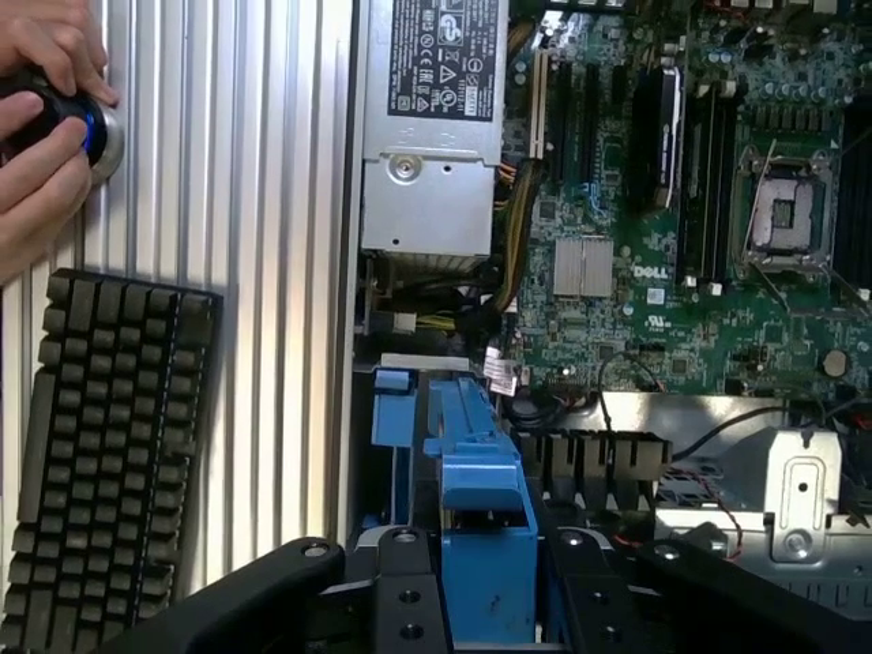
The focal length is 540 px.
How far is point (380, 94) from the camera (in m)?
0.255
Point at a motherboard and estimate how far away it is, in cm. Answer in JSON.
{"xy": [701, 235], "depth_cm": 39.5}
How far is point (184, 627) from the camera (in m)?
0.084
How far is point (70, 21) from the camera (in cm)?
37.6
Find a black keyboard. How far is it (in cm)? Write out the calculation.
Location: (116, 405)
Endpoints: (25, 457), (187, 481)
Size in the image = √((187 − 25)² + (481 − 457)²) = 164 px
Physical size ≈ 11.9 cm
Distance = focal length × physical size / size in the image = 540 × 11.9 / 164 = 39.2 cm
